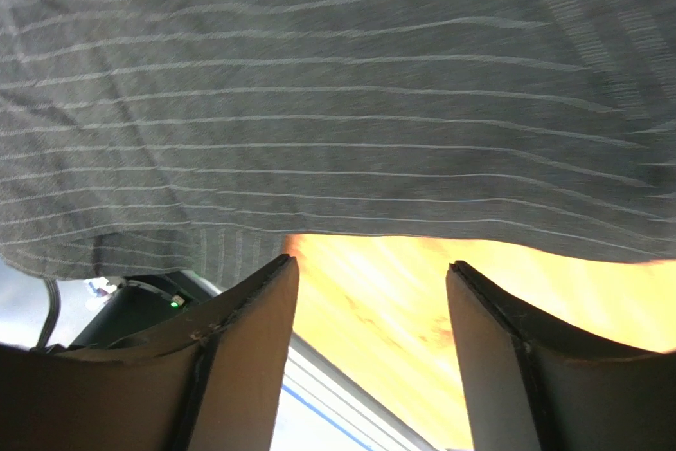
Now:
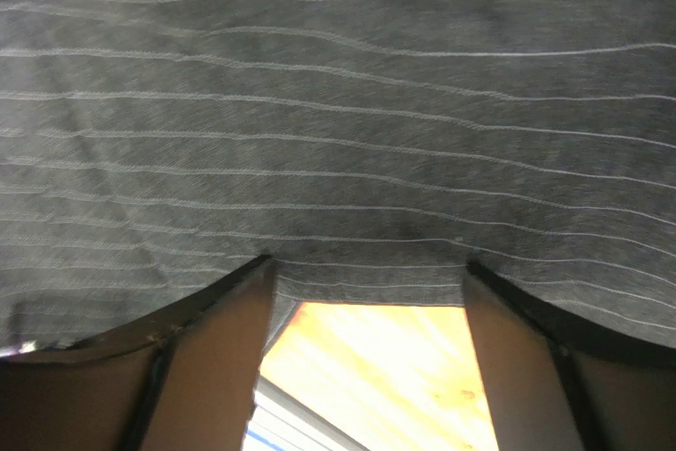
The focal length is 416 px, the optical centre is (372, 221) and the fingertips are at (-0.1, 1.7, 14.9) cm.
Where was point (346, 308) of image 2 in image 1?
[315, 237]
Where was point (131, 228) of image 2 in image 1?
[158, 171]
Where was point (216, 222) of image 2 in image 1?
[205, 159]
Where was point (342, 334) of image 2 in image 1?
[328, 270]
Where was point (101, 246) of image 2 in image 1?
[143, 187]
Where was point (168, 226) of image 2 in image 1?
[178, 166]
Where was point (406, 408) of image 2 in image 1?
[403, 355]
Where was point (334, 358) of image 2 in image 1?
[329, 297]
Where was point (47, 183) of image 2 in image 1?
[107, 140]
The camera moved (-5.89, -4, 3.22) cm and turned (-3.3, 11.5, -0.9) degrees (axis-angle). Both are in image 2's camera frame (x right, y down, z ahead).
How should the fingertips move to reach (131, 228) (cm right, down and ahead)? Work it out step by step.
Match in image 1: (158, 171)
Lens distortion: small
Without the rotation = (158, 171) rotated by (3.3, -11.5, 0.9) degrees = (37, 133)
Shift in y = 133 − 228 = -95 px
Pixels from centre = 133 − 221 = -88 px
Depth = (focal length × move down − pixels from centre × move ahead) / shift = (416 × (-4) − (-88) × 3.22) / (-95) = (-1664 − (-283.36)) / (-95) = -1380.64 / (-95) = 14.5 cm
Right of the camera = (x − centre x) × depth / focal length = (131 − 372) × 14.5 / 416 = -8.4 cm
Down from the camera = (y − centre y) × depth / focal length = (228 − 221) × 14.5 / 416 = 0.2 cm
Offset = (right, down, depth) − fingertips = (-8.4, 0.2, 14.5) − (-0.1, 1.7, 14.9) = (-8.3, -1.5, -0.4) cm
Is that point where the fingertips would close? no
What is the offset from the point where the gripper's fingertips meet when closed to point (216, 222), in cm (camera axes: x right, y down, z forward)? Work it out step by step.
Match in image 1: (205, 159)
Lens distortion: small
Without the rotation = (205, 159) rotated by (3.3, -11.5, 0.9) degrees = (97, 122)
Shift in x = 97 − 216 = -119 px
Pixels from centre = 97 − 372 = -275 px
Depth = (focal length × move right − pixels from centre × move ahead) / shift = (416 × (-5.89) − (-275) × 3.22) / (-119) = (-2450.24 − (-885.5)) / (-119) = -1564.74 / (-119) = 13.1 cm
Right of the camera = (x − centre x) × depth / focal length = (216 − 372) × 13.1 / 416 = -4.9 cm
Down from the camera = (y − centre y) × depth / focal length = (222 − 221) × 13.1 / 416 = 0.0 cm
Offset = (right, down, depth) − fingertips = (-4.9, 0.0, 13.1) − (-0.1, 1.7, 14.9) = (-4.8, -1.7, -1.8) cm
Is that point where the fingertips would close? no
